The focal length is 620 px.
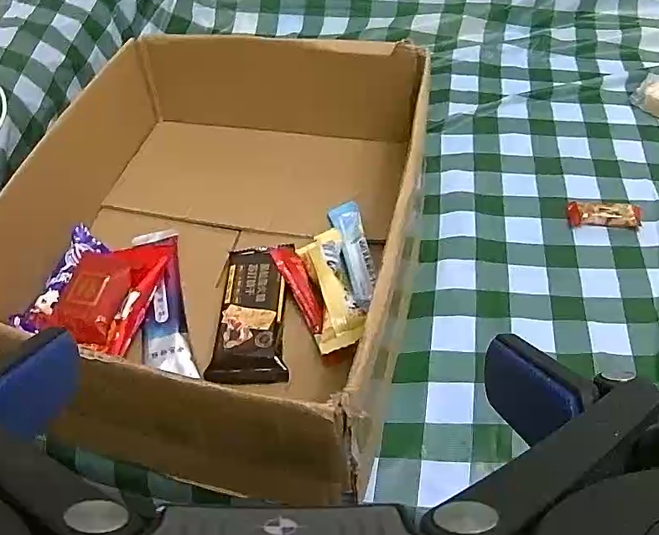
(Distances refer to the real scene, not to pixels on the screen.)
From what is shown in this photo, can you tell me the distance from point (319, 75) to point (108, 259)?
0.796 feet

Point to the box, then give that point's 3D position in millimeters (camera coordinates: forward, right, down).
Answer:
[239,105], at (583, -86, -155)

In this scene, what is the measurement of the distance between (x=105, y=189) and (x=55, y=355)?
0.450m

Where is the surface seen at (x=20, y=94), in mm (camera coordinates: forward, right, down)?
(523, -290, -158)

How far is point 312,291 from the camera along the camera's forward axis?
44.4 cm

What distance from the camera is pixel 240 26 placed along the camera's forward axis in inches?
30.62

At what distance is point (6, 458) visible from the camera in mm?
67

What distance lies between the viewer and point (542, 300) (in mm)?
467

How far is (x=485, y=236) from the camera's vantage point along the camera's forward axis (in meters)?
0.520

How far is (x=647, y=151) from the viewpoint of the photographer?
1.877 feet

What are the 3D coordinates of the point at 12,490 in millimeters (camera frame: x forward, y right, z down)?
(61, -35, 26)

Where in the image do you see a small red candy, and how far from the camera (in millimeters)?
[604,215], 508 millimeters

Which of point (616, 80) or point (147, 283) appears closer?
point (147, 283)

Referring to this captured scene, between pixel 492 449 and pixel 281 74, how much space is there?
0.364 metres

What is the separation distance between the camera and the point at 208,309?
46.0cm

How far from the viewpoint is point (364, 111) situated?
0.554 meters

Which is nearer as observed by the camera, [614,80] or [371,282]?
[371,282]

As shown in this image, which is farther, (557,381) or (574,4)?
(574,4)

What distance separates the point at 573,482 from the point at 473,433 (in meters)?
0.351
